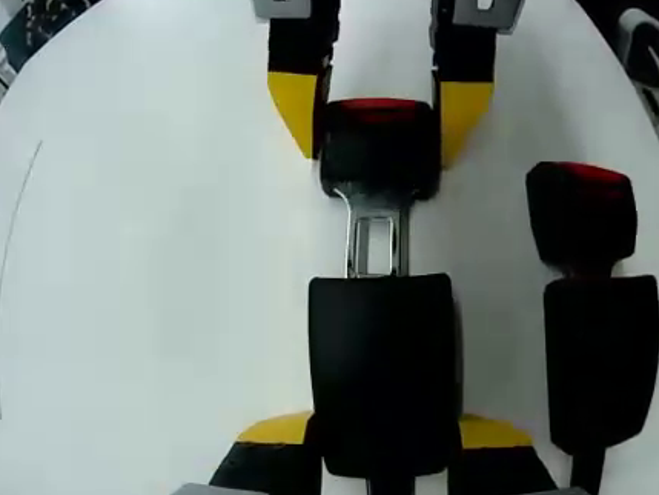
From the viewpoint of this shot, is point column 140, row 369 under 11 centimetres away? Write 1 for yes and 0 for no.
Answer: 0
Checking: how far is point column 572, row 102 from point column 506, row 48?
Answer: They're about 0.060 metres apart.
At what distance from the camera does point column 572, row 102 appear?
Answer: Point column 572, row 102 sits about 0.151 metres away.
